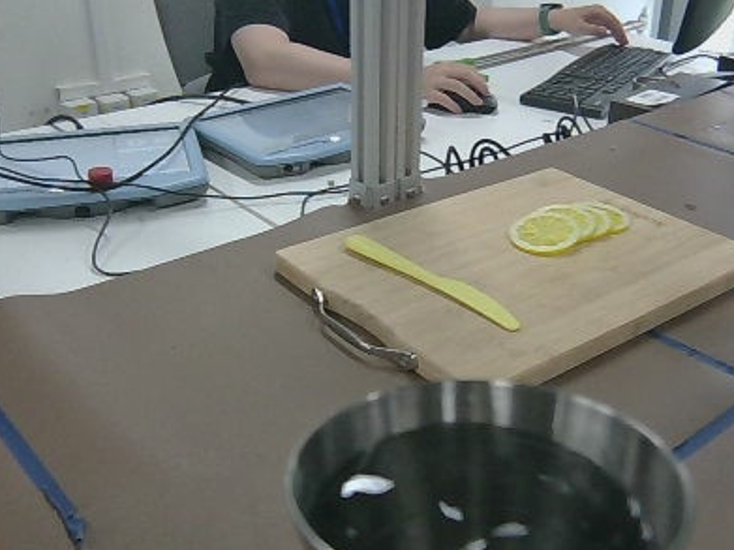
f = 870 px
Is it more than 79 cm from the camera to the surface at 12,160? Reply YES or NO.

YES.

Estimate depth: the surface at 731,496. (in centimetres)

48.0 cm.

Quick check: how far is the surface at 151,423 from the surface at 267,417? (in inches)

2.7 in.

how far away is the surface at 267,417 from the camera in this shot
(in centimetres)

53.9 cm.

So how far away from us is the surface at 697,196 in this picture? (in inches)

33.7 in.

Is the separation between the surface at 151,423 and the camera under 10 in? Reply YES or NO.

NO.

